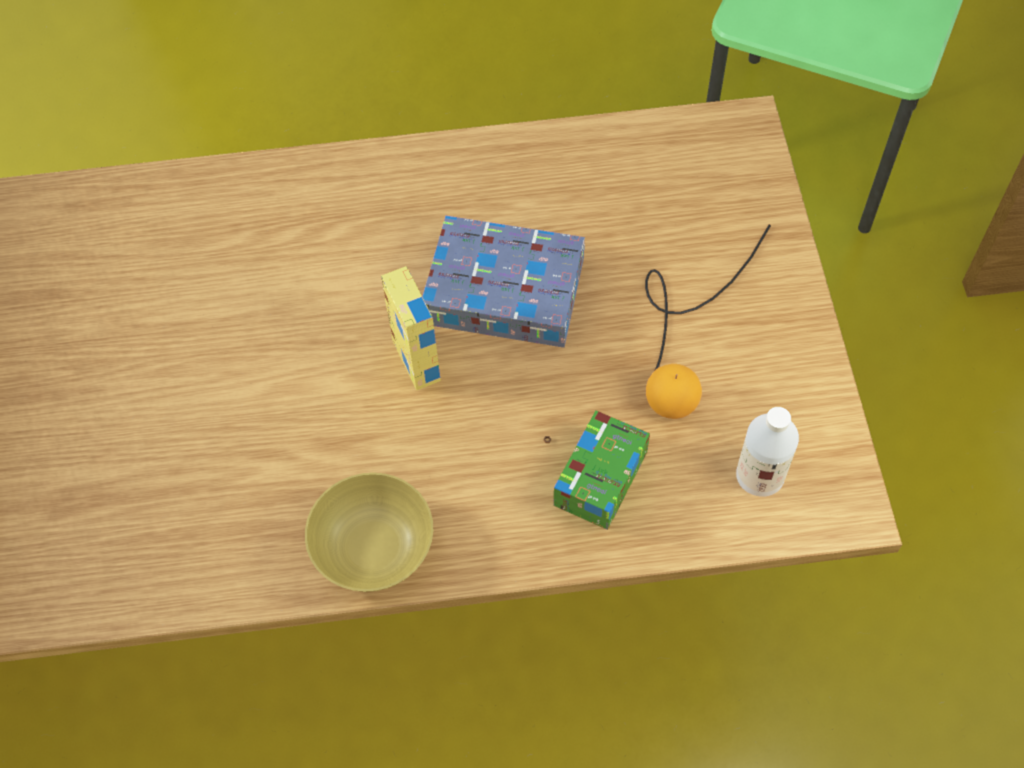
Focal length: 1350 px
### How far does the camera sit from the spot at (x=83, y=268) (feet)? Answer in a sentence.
Its depth is about 6.9 feet.

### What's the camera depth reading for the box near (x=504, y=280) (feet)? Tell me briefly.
About 6.5 feet.

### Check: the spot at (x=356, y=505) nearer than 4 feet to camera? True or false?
False.

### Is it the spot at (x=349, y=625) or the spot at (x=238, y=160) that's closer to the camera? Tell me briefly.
The spot at (x=238, y=160), by the look of it.

